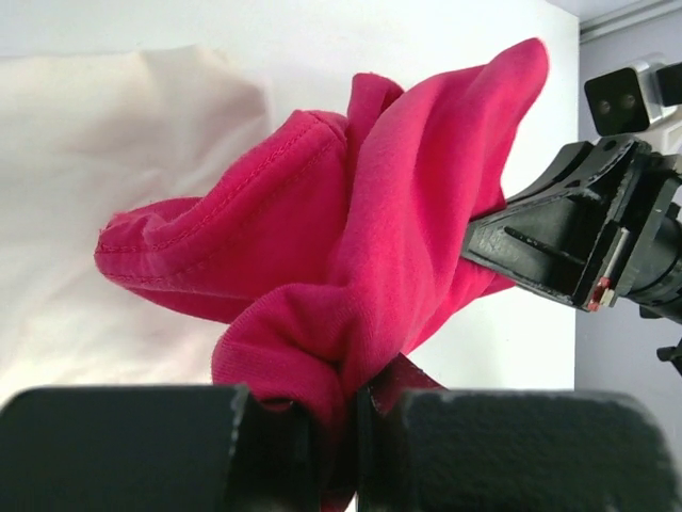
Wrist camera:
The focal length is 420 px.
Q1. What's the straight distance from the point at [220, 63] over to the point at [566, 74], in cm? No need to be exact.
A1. Just about 64 cm.

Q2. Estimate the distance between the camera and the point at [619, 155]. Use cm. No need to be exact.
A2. About 23 cm from the camera.

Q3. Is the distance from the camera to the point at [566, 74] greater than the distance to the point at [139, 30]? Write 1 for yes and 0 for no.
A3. 1

